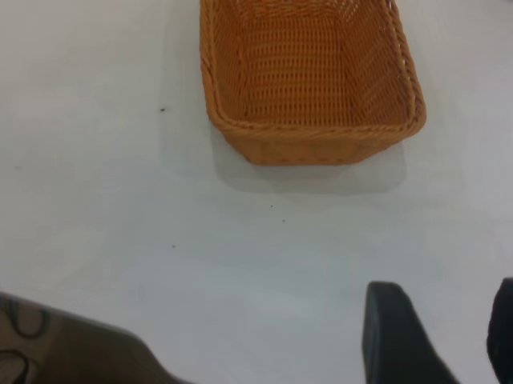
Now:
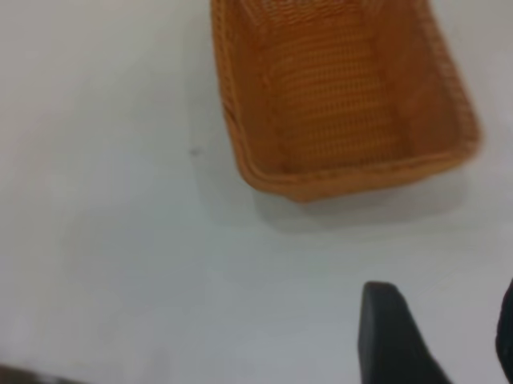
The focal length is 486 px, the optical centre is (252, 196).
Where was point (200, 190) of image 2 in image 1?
[164, 142]
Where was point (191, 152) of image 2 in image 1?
[161, 109]
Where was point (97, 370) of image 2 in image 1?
[32, 290]
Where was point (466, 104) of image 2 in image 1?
[415, 90]
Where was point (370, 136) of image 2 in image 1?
[328, 120]
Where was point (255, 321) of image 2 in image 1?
[198, 263]
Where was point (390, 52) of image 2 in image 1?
[356, 51]
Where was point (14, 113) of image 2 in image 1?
out of view
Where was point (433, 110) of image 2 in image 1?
[386, 97]
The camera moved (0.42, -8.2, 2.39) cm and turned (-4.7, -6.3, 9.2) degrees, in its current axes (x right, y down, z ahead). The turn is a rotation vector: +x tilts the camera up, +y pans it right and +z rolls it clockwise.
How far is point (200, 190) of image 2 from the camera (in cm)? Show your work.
In image 1: (164, 142)
Lens distortion: small
With the camera's turn undone = (164, 142) rotated by (4.7, 6.3, -9.2) degrees = (207, 113)
Disparity in y = 113 - 190 = -77 px
Pixels from centre = 113 - 196 = -83 px
Depth = (focal length × move down - pixels from centre × move ahead) / disparity = (486 × (-8.2) - (-83) × 2.39) / (-77) = (-3985.2 - (-198.37)) / (-77) = -3786.83 / (-77) = 49.2 cm
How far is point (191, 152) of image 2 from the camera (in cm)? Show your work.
In image 1: (161, 109)
Lens distortion: small
With the camera's turn undone = (161, 109) rotated by (4.7, 6.3, -9.2) degrees = (198, 81)
Disparity in y = 81 - 152 = -71 px
Pixels from centre = 81 - 196 = -115 px
Depth = (focal length × move down - pixels from centre × move ahead) / disparity = (486 × (-8.2) - (-115) × 2.39) / (-71) = (-3985.2 - (-274.85)) / (-71) = -3710.35 / (-71) = 52.3 cm
